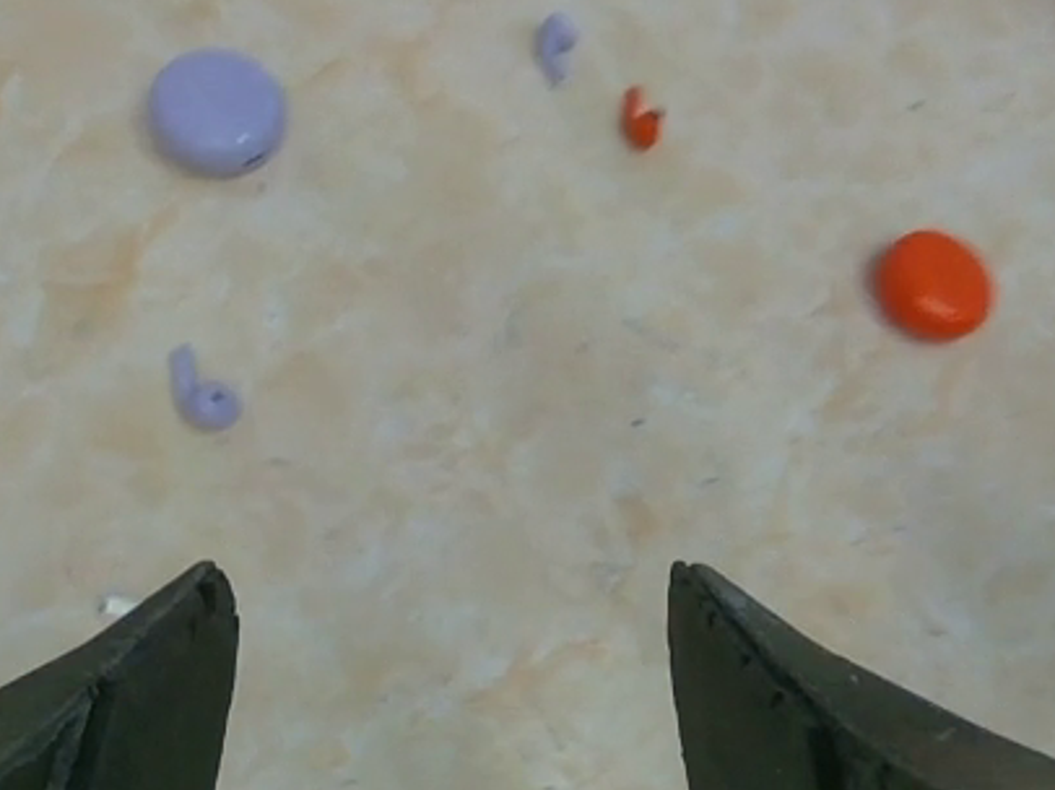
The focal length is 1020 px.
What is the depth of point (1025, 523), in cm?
39.9
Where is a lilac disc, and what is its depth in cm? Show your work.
Location: (216, 105)
Endpoints: (149, 113), (284, 113)
Size in pixels = 284 - 149 = 135 px
Actual size: about 4.9 cm
Distance from the camera = focal length * actual size / size in pixels = 1020 * 4.9 / 135 = 37.0 cm
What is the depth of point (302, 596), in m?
0.327
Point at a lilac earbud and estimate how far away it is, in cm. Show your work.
Location: (206, 404)
Endpoints: (168, 362), (227, 425)
Size in pixels = sqrt((227 - 168)^2 + (425 - 362)^2) = 86 px
Actual size: about 3.0 cm
Distance from the camera = focal length * actual size / size in pixels = 1020 * 3.0 / 86 = 35.6 cm
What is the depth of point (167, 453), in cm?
33.5
